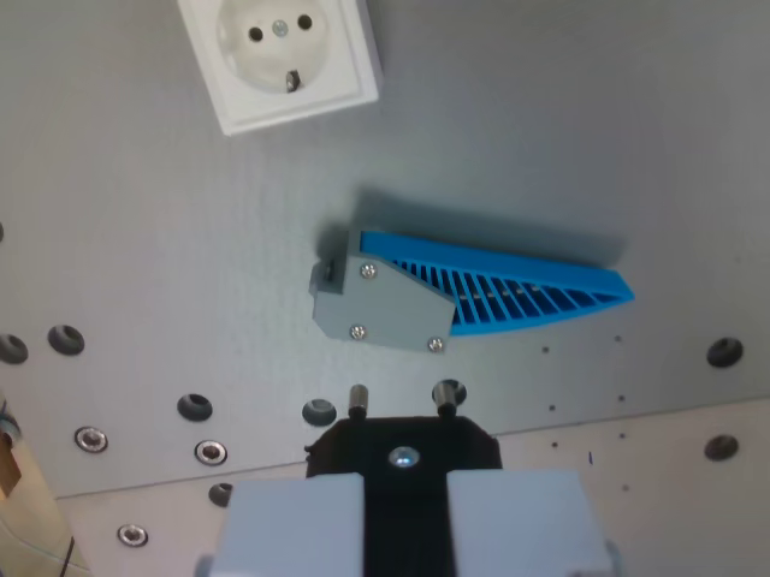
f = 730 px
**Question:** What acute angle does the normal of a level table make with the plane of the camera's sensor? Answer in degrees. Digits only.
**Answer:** 64

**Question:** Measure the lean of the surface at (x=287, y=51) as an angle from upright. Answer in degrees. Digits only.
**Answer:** 83

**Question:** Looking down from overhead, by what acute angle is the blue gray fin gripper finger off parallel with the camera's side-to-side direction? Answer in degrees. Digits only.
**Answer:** 10

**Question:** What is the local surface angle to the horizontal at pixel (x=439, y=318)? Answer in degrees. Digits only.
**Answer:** 3

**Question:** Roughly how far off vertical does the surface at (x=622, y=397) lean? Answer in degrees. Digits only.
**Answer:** 90

